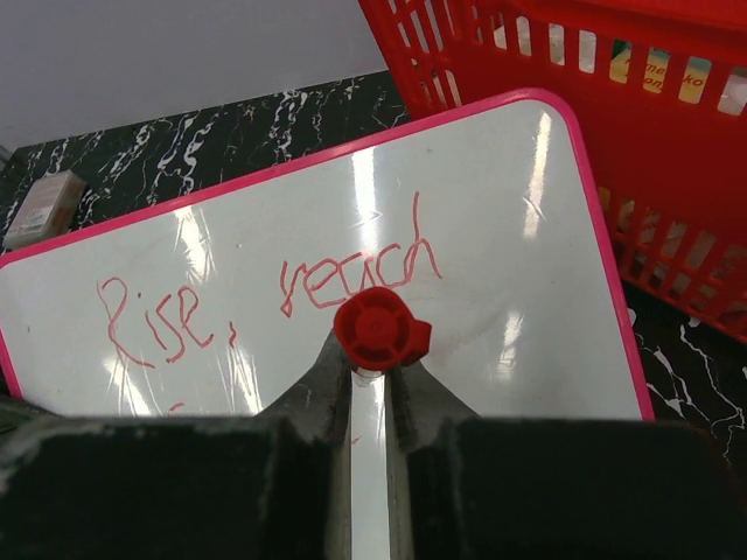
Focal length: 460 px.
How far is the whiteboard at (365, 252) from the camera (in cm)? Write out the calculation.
True size ≈ 32.9 cm
Edges: (21, 250), (611, 254)
Apparent size = √((611 - 21)² + (254 - 250)²) = 590 px
Distance from the camera = focal length × true size / apparent size = 460 × 32.9 / 590 = 25.7 cm
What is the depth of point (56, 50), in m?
0.591
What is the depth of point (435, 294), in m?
0.240
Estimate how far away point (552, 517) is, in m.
0.030
